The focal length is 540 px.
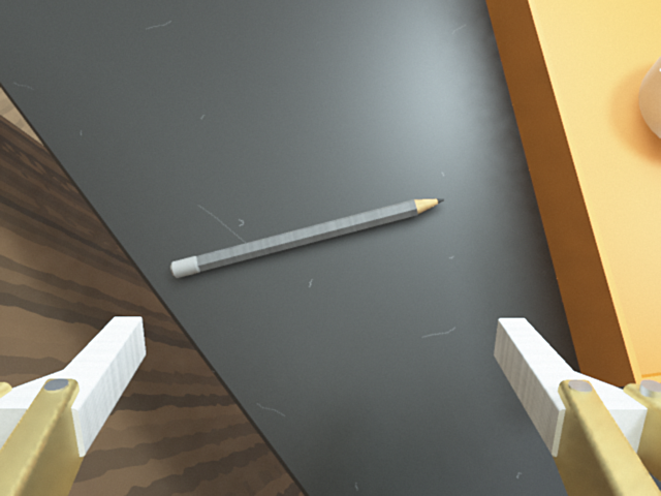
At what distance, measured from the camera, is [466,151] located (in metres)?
0.236

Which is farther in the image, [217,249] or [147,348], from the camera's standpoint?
[147,348]

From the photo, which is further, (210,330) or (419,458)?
(210,330)

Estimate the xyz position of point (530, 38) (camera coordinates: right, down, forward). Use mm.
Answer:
(75, -79, 204)

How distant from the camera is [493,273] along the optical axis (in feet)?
0.725

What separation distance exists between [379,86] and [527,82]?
6.6 centimetres

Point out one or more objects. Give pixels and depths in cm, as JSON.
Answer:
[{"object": "pencil", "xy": [301, 237], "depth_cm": 22.7}]

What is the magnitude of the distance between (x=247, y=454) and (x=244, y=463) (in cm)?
2.5

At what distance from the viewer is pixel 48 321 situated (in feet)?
1.042

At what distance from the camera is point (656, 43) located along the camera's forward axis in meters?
0.236

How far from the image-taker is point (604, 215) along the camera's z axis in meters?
0.219

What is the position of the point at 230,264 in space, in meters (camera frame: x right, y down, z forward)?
(-0.043, 0.007, 0.235)

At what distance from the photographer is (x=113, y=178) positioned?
25.2 centimetres

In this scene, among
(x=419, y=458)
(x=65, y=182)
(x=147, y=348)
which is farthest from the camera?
(x=65, y=182)

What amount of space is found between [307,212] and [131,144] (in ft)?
0.302

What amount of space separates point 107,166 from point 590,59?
223 millimetres

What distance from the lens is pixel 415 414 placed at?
0.210m

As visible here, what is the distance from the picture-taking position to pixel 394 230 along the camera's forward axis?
23.0 centimetres
